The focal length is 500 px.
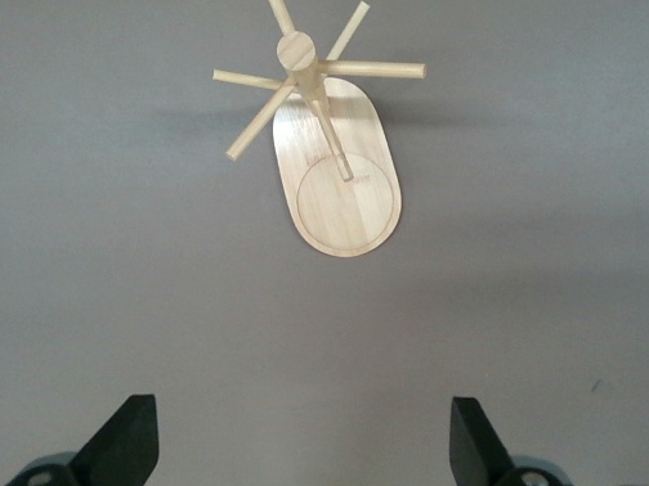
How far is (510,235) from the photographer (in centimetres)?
61.8

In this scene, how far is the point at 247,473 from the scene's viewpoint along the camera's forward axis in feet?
2.224

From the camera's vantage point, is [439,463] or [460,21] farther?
[439,463]

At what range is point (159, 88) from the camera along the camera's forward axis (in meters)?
0.608

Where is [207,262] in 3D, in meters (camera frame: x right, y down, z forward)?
(-0.147, 0.025, 0.637)

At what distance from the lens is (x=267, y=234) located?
629 millimetres

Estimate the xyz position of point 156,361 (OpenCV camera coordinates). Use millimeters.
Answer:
(-220, 156, 659)

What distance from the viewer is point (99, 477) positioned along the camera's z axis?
11.7cm

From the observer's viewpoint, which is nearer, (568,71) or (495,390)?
(568,71)

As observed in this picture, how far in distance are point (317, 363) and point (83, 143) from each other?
1.328 ft

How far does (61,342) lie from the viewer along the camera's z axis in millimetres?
660

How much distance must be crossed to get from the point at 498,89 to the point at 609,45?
0.458 ft

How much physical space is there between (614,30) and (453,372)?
46.2cm

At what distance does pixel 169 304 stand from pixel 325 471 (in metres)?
0.306

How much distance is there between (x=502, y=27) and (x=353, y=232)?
301 millimetres

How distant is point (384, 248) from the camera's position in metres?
0.626

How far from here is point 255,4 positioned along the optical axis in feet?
1.934

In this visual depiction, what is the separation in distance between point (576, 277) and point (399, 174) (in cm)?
26.0

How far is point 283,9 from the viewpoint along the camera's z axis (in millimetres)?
358

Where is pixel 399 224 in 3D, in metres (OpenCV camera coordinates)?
(0.094, -0.023, 0.621)
